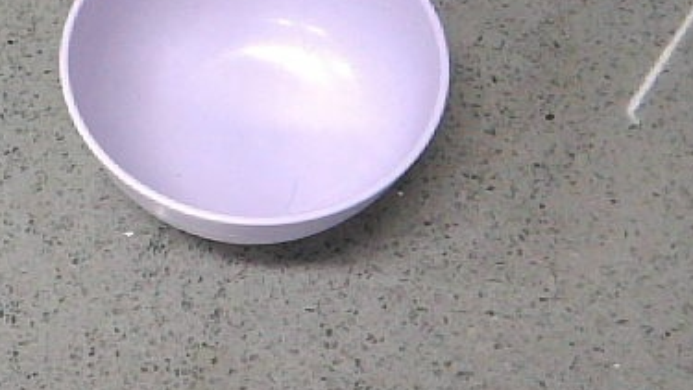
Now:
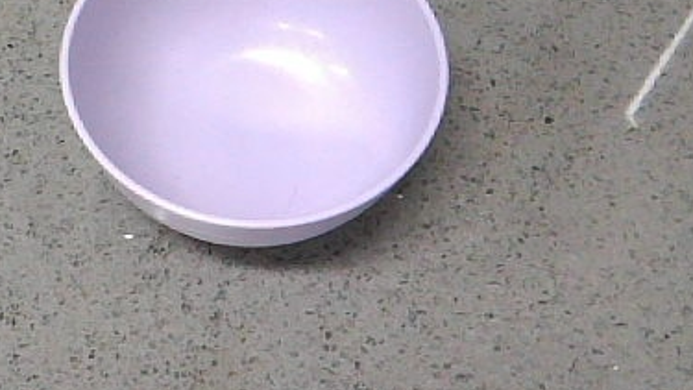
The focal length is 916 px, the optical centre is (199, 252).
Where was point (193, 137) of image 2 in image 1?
[193, 134]
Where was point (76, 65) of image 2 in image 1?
[76, 61]
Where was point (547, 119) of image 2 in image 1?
[549, 115]
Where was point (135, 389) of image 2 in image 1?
[136, 386]
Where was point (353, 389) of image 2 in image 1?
[354, 386]
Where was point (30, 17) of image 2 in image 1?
[30, 13]
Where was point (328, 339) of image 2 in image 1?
[328, 336]
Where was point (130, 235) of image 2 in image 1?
[130, 232]
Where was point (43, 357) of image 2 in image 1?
[43, 355]
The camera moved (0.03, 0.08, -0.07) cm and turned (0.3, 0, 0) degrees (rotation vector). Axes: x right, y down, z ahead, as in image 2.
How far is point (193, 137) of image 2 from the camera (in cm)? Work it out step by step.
Same point in image 1: (193, 134)
Lens distortion: small
Corrected for the turn = (193, 134) rotated by (-0.3, 0, 0) degrees = (193, 139)
Shift in y = 139 − 137 = 2 px, too small to triangulate
Estimated depth ≈ 35.4 cm
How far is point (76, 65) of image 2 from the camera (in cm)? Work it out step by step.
Same point in image 1: (76, 61)
Lens distortion: small
Corrected for the turn = (76, 61) rotated by (-0.3, 0, 0) degrees = (76, 66)
Shift in y = 66 − 65 = 1 px, too small to triangulate
Estimated depth ≈ 31.9 cm
